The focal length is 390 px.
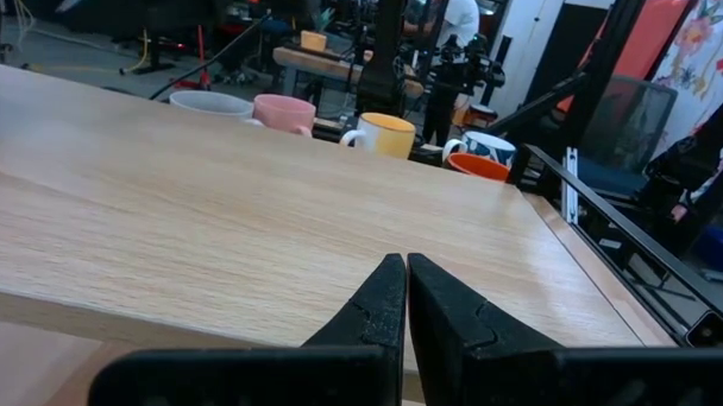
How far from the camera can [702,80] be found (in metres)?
2.557

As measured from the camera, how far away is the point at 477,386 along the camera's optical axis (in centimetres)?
5.5

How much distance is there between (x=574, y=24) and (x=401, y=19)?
4900 mm

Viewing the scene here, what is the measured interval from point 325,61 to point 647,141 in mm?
2507

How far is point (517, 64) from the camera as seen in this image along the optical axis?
491.8 centimetres

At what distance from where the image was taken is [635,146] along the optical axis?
2877 millimetres

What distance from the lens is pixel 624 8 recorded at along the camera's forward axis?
0.661m

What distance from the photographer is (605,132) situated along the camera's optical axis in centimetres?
293.5

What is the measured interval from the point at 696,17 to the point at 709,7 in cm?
8.8

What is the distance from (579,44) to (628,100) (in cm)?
208.6

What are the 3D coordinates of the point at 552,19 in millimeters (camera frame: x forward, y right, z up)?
(4658, 2356, 2270)

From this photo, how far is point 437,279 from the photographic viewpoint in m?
0.086

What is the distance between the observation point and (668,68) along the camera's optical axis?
2.842 meters

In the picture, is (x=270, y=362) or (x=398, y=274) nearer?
(x=270, y=362)

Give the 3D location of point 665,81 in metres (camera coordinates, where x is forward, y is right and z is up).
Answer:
(2.849, 2.318, 0.931)

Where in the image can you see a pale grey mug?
(207, 103)

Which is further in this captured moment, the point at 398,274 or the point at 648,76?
the point at 648,76

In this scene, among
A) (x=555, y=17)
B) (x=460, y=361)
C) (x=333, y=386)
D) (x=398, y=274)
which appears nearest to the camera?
(x=333, y=386)
